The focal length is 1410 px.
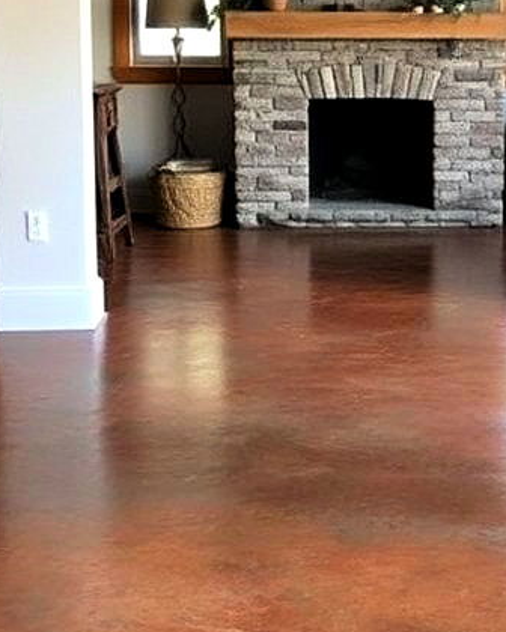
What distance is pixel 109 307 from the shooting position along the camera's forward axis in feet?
21.8

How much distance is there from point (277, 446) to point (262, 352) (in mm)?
1278

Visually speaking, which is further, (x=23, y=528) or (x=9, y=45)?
(x=9, y=45)

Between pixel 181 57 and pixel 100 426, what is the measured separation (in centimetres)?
524

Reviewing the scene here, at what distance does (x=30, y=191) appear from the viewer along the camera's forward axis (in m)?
6.11

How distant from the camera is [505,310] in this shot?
6441 millimetres

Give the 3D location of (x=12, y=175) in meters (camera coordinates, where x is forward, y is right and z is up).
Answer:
(6.10, -1.02, 0.60)

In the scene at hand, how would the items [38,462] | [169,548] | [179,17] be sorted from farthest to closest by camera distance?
[179,17] > [38,462] > [169,548]

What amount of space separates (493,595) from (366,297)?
367 centimetres

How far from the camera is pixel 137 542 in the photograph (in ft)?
11.9

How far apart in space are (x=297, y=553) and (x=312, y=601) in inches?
12.2

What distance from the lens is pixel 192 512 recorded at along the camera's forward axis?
3840mm

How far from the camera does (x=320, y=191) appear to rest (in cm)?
984

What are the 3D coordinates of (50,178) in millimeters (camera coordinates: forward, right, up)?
(6091, -857, 587)

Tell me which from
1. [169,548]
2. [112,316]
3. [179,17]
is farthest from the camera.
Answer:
[179,17]

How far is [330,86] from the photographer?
30.0 ft

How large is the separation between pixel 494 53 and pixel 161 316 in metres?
3.73

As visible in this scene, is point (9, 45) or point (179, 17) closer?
point (9, 45)

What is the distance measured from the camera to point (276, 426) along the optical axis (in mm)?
4636

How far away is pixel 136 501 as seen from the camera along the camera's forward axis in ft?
12.9

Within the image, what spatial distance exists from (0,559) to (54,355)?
222 centimetres

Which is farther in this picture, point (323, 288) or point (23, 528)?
point (323, 288)

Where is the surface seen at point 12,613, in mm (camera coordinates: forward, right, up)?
(3202, -529, -658)
